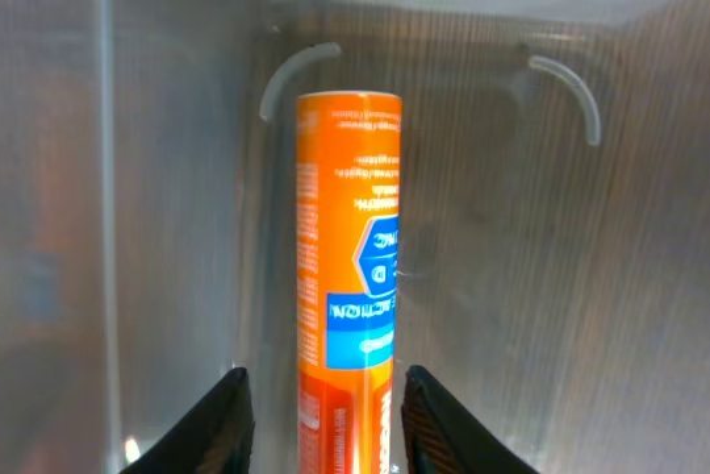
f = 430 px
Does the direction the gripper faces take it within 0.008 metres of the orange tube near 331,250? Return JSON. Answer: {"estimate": false}
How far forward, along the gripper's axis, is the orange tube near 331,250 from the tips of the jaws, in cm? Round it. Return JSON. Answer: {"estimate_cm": 3}
